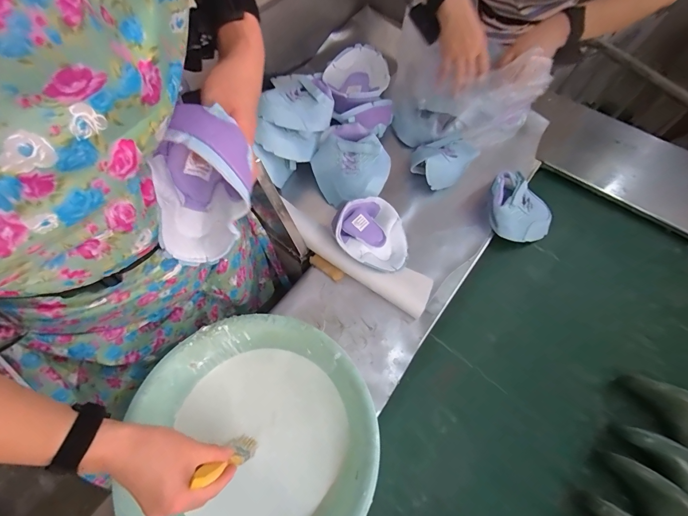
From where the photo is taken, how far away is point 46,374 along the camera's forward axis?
390 mm

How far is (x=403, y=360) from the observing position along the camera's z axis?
555mm

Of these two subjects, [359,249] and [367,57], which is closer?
[359,249]

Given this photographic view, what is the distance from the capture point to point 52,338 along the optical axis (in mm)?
380

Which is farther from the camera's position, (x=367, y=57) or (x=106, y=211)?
(x=367, y=57)

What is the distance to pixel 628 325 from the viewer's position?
0.624 metres

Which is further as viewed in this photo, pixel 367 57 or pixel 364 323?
pixel 367 57

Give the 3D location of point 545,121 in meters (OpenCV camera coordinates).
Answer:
(0.467, -0.317, 0.796)

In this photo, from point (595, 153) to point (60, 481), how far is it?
1790 mm

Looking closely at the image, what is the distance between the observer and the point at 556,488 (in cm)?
50.7

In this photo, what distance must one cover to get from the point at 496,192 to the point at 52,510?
61.92 inches

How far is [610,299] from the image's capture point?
2.116 ft

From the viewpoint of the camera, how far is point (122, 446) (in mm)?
297

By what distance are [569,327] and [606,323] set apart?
0.074 meters

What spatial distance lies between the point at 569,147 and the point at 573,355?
1.824 ft

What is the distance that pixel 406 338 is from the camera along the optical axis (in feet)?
1.872

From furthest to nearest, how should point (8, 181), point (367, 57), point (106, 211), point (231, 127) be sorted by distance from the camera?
point (367, 57) → point (231, 127) → point (106, 211) → point (8, 181)

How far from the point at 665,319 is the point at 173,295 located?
2.801 feet

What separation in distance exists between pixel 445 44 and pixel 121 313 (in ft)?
2.277

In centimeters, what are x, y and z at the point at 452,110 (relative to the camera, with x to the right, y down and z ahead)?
(22.0, -30.0, 69.2)

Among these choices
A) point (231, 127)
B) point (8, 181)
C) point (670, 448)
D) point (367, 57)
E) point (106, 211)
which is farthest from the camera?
point (367, 57)

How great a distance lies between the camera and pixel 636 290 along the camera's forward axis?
2.158 ft

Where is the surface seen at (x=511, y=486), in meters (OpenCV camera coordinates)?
(0.259, 0.356, 0.509)
